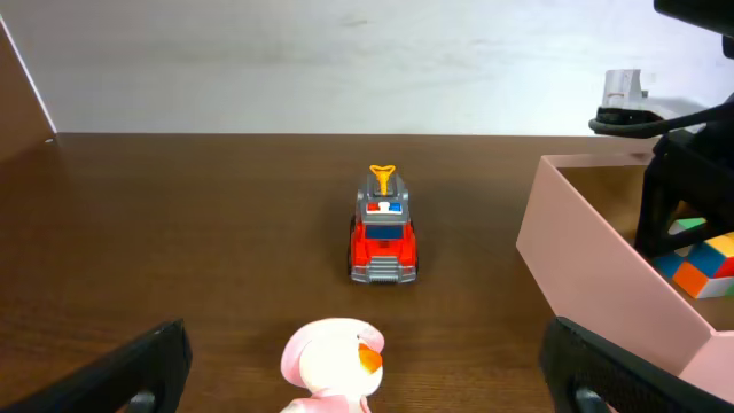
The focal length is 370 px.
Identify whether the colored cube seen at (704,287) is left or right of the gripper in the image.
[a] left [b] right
b
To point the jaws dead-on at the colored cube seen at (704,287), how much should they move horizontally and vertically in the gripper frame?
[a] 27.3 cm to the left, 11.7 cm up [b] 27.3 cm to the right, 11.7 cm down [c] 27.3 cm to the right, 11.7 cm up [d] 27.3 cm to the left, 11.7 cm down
b
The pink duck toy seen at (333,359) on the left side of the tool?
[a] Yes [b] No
a
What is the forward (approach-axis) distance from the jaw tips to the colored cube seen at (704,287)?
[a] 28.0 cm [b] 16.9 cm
b
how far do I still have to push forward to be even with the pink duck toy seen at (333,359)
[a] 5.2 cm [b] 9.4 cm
b
